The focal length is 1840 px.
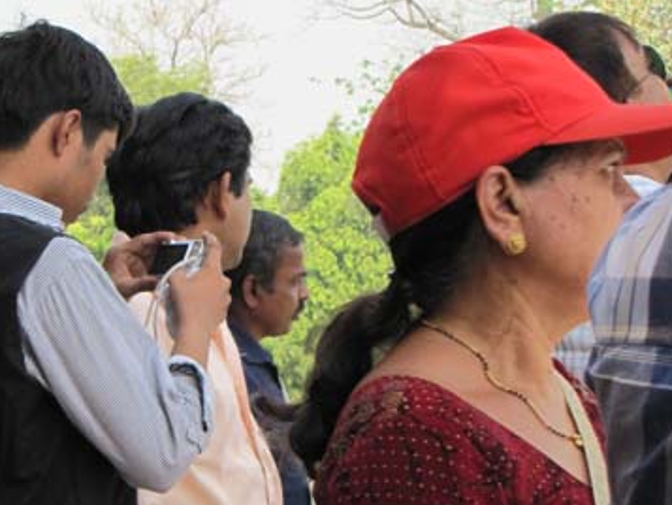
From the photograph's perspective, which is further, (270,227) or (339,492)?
(270,227)

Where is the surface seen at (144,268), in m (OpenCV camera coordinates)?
(-0.47, 0.04, 4.49)

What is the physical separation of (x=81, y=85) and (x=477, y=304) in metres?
1.52

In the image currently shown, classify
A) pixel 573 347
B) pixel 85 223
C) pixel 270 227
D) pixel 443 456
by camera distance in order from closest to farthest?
pixel 443 456 → pixel 573 347 → pixel 270 227 → pixel 85 223

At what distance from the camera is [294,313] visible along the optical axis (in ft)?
20.5

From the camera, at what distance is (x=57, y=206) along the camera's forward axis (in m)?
3.88

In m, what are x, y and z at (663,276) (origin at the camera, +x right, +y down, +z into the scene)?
(0.32, 0.02, 1.82)

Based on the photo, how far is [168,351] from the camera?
4.29 meters

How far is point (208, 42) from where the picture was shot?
94.1ft

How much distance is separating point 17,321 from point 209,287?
26.3 inches

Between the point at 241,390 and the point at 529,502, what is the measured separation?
2.32 m

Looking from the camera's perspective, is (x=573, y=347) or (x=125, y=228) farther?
(x=125, y=228)

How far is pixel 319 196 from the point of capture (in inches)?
842

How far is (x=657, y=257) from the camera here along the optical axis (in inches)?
72.2

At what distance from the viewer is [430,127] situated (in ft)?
8.38

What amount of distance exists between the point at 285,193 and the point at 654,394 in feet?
70.9

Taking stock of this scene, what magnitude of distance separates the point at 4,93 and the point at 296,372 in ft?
55.9

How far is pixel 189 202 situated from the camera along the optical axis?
190 inches

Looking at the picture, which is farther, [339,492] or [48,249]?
[48,249]

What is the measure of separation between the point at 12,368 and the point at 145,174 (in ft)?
4.89

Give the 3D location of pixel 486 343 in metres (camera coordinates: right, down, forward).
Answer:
(0.21, 0.13, 2.58)

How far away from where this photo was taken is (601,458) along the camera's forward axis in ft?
8.22

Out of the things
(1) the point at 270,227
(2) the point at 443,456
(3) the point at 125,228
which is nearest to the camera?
(2) the point at 443,456
